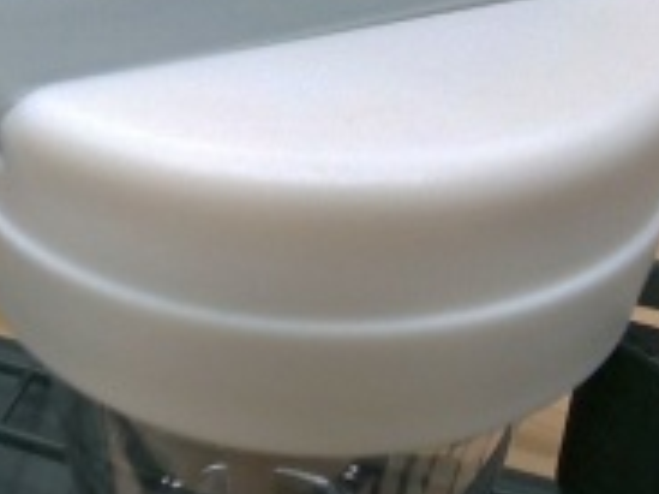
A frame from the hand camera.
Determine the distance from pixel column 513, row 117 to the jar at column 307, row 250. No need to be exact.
0.02 m

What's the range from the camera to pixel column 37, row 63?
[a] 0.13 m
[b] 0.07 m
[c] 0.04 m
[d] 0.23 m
b

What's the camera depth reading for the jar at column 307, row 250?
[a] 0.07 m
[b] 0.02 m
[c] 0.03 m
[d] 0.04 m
a

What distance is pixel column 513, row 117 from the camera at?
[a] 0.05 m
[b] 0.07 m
b

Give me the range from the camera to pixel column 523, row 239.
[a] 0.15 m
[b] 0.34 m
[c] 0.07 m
c

